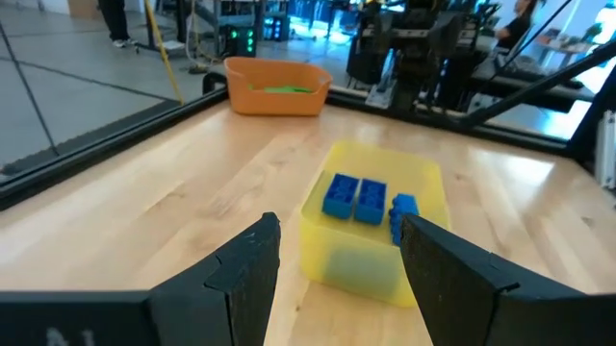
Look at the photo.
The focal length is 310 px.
gripper aperture needed for the blue block @ 339,197? In inches, please. 1.3 inches
width check, the orange bin @ 257,76 vs 4.8 inches: is it wider
True or false? True
What is the Euclidean distance between the yellow bin @ 351,259 and the blue block @ 339,197? In inches, please. 4.5 inches
Ranking the orange bin @ 257,76 and the yellow bin @ 351,259 by distance from the camera, which comes out farther? The orange bin
